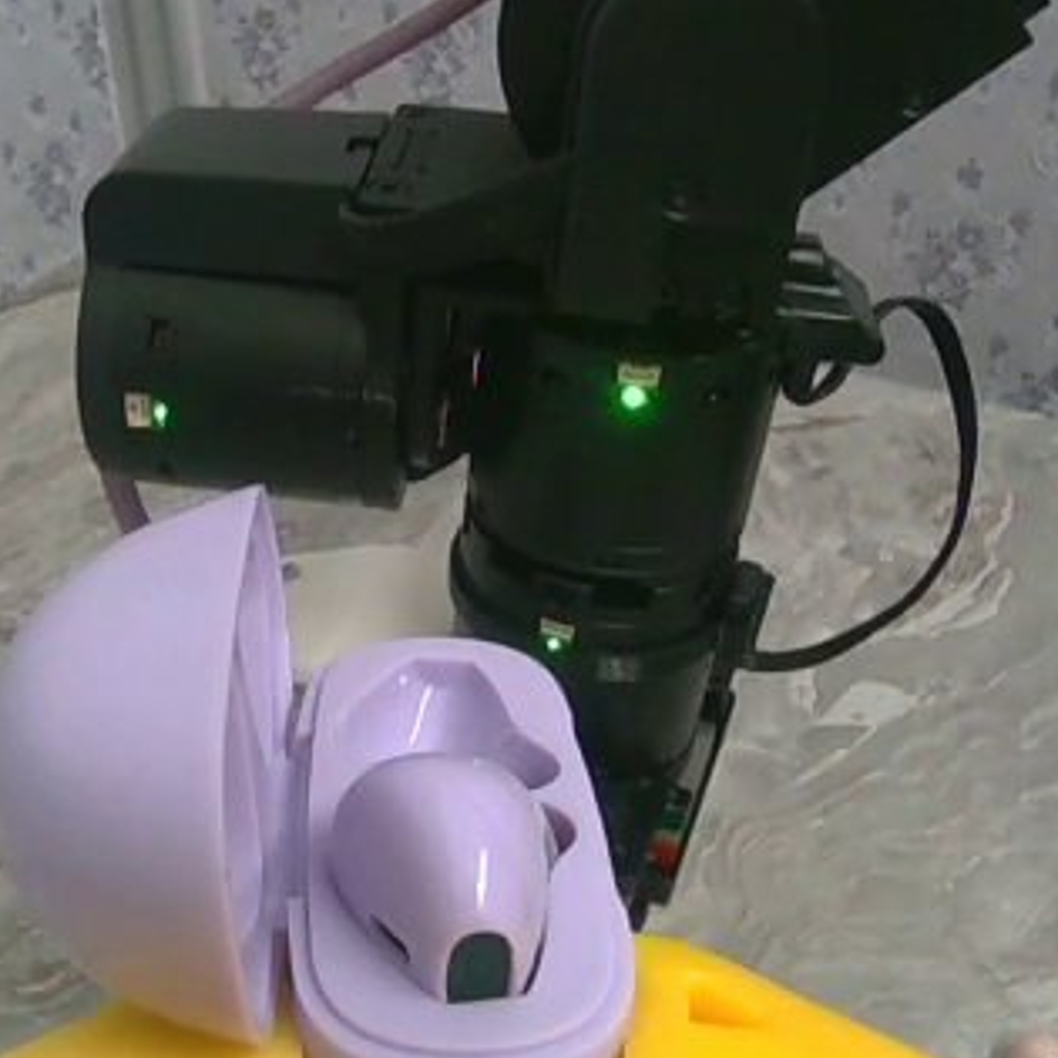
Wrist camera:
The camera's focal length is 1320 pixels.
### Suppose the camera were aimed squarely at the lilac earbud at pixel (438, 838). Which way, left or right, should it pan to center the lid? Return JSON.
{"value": "left"}

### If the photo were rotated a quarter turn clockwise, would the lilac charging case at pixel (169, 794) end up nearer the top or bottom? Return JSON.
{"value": "top"}

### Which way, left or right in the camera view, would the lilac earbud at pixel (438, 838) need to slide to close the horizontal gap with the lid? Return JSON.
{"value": "left"}

